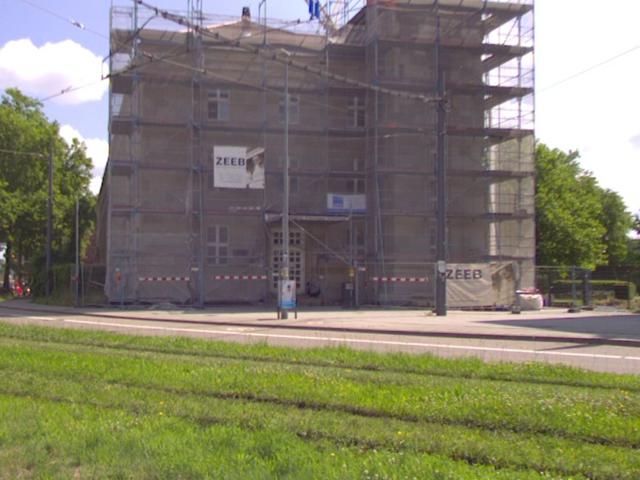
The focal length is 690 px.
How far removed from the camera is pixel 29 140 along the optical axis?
5269 centimetres

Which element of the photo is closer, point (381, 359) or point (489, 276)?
point (381, 359)

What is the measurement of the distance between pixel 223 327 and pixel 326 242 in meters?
14.4

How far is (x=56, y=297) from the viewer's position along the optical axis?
37224 mm

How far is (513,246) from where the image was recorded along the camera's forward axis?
115 ft

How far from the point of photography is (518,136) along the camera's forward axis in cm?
3612

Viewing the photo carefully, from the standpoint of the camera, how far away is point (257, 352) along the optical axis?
13.2 meters

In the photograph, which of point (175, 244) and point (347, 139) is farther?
point (347, 139)

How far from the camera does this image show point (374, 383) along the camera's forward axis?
9.69 meters

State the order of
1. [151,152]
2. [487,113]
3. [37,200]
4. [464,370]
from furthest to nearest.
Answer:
[37,200], [487,113], [151,152], [464,370]

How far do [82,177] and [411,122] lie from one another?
32637mm

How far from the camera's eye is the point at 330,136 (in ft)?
113

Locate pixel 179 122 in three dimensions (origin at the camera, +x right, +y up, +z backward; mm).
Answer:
(-6492, 5243, -31572)

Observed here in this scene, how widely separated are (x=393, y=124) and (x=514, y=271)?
9563 mm

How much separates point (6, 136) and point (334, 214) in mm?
31567

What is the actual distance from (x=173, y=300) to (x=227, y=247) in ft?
12.2

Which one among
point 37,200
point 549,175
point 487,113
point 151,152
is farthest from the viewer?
point 549,175

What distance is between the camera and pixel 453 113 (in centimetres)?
3653

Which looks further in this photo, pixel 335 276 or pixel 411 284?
pixel 335 276

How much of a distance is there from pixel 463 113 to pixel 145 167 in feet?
53.4

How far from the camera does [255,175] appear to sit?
107 feet

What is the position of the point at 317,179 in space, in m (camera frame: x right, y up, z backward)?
(-0.20, 2.90, -34.95)

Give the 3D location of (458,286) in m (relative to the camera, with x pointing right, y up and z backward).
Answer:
(5.55, -1.89, -29.75)
